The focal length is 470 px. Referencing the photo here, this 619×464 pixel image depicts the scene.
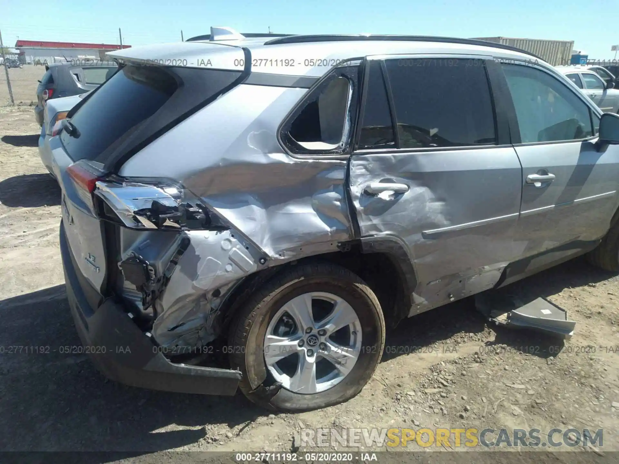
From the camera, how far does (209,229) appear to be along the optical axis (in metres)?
2.16

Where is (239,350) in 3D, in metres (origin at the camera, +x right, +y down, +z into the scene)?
(-0.36, 0.60, 2.42)

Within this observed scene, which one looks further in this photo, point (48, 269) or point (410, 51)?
point (48, 269)

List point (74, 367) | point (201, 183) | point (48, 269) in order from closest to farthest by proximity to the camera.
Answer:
point (201, 183) → point (74, 367) → point (48, 269)

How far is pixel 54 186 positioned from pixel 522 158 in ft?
21.1

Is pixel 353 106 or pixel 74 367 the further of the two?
pixel 74 367

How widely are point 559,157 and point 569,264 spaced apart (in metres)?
1.82

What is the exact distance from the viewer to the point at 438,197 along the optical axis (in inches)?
110

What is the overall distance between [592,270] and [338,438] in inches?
134

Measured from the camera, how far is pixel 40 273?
4.29m

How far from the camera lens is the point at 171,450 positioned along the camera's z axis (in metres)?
2.46

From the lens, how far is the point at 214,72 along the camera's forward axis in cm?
227

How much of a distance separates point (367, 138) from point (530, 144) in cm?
138

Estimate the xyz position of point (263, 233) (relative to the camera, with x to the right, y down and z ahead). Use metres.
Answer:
(-0.22, 0.01, 2.28)

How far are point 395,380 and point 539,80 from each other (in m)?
2.37

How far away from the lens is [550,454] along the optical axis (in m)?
2.52

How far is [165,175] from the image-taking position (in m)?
2.12

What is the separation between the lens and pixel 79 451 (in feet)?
7.98

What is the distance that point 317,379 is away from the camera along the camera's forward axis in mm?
2807

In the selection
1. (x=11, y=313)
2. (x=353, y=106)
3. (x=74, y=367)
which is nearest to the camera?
(x=353, y=106)

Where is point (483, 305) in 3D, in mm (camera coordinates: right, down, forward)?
(1387, 588, 3787)

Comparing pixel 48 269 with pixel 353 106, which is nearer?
pixel 353 106

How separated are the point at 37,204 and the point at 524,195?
5.85m
